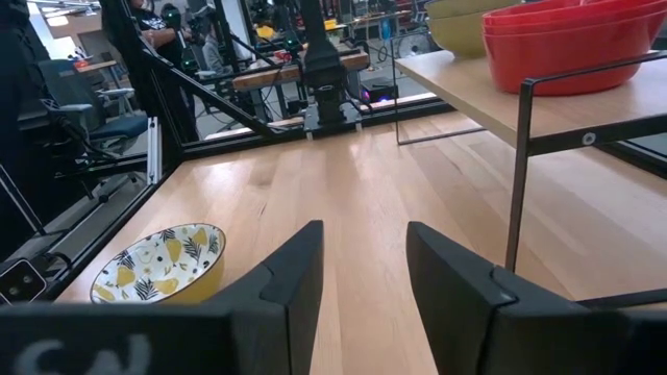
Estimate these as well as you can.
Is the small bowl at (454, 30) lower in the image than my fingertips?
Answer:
No.
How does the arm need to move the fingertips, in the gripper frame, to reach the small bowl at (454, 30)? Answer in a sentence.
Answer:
My fingers reach the small bowl at (454, 30) once I move 14.3cm right, 9.4cm up and 38.0cm forward.
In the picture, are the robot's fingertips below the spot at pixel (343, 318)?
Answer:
No.
